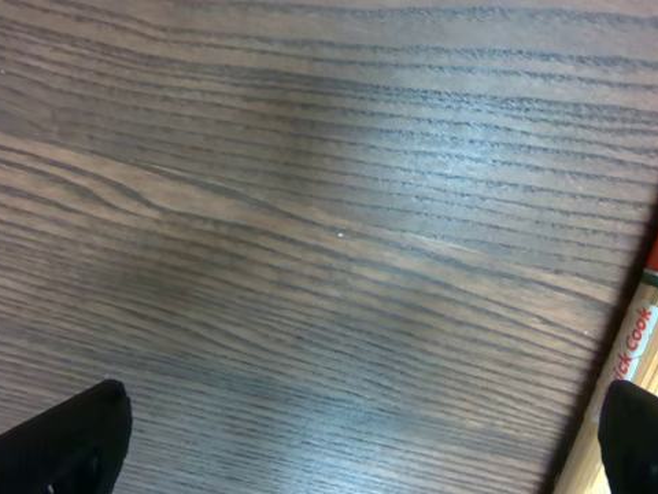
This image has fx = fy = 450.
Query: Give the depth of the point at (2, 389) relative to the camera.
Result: 188 mm
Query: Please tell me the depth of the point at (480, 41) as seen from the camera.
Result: 161 mm
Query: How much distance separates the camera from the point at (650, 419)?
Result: 72 mm
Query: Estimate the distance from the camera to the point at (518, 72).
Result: 162 mm
